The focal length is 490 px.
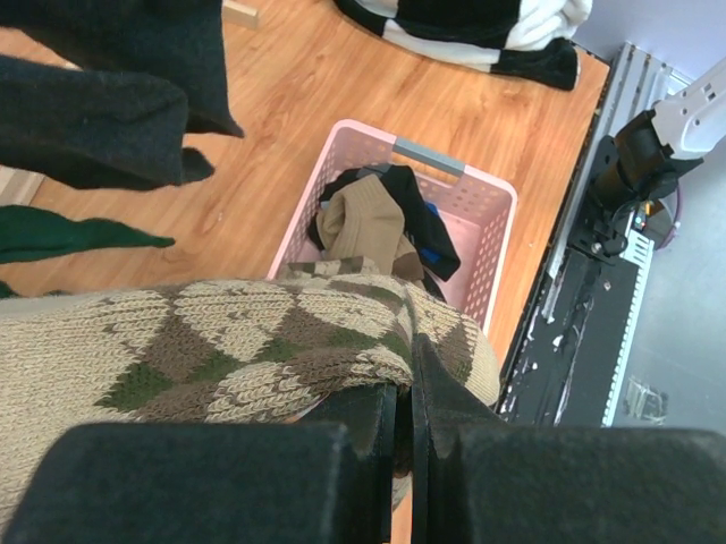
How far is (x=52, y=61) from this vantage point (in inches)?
22.77

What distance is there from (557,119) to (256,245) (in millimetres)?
458

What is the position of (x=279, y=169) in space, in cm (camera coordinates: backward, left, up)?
(-58.0, 9.5, 11.9)

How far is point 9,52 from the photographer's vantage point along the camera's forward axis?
0.57 metres

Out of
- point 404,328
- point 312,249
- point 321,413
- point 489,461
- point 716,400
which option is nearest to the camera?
point 489,461

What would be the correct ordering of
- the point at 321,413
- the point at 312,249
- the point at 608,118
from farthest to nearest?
1. the point at 608,118
2. the point at 312,249
3. the point at 321,413

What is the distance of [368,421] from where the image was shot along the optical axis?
79 mm

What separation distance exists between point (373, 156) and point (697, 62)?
604mm

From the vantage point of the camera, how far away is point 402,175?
520mm

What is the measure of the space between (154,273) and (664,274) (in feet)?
2.03

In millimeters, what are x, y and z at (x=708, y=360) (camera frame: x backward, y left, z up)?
(-583, -442, -114)

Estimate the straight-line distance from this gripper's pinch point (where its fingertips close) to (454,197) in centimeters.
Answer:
43.4

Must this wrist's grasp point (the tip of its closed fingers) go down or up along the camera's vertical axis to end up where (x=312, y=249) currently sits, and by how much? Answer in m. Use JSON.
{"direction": "up", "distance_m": 0.043}

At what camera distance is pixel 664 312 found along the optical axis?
59.7 centimetres

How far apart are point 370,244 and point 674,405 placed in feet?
1.37

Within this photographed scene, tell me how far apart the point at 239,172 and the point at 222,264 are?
0.368ft

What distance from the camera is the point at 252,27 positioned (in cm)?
64.4

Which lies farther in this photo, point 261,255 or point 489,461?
point 261,255

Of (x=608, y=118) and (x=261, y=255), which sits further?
(x=608, y=118)

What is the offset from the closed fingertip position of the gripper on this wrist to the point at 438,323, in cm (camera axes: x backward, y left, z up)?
(-2.4, -1.3, 0.2)

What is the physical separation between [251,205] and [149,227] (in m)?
0.10

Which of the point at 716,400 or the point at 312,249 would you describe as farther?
the point at 716,400

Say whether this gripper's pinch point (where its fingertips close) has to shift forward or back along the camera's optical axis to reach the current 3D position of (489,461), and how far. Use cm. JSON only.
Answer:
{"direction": "back", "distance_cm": 11.6}

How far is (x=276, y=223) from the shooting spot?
0.56 metres

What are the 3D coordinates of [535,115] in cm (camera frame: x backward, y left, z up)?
(-67.7, -24.6, 22.4)

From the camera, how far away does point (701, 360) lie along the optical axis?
0.58 m

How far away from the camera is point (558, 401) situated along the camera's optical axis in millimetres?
532
